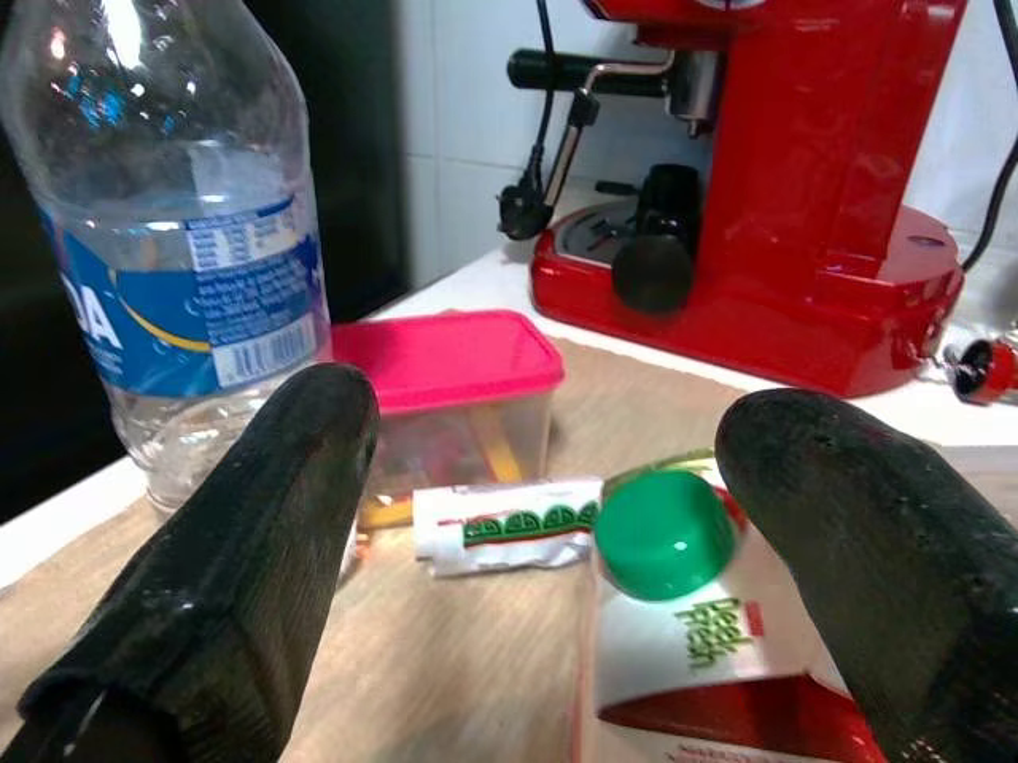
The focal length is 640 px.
1. Does the green cap at (662,528) or the pink-lidded box at (465,382) sit farther from the camera? Use a full sentence.
Comparing the pink-lidded box at (465,382) and the green cap at (662,528), the more distant object is the pink-lidded box.
2. the green cap at (662,528) how wide
Roughly is fine. Use a full sentence.
A gripper closing on the green cap at (662,528) needs an opening of about 28 millimeters.
